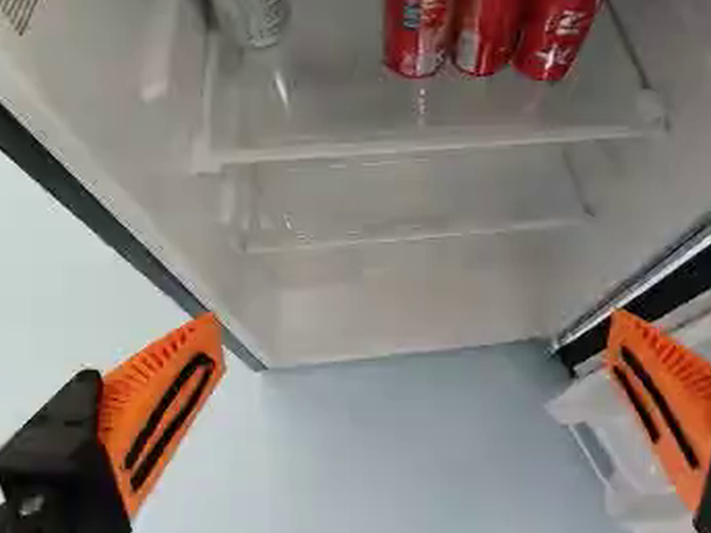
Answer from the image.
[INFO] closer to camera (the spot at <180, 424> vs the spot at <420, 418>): The spot at <180, 424>
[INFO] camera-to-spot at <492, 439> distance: 26.6 in
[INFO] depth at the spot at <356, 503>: 25.8 in
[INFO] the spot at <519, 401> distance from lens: 27.2 in
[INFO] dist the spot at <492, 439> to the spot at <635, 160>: 16.4 in
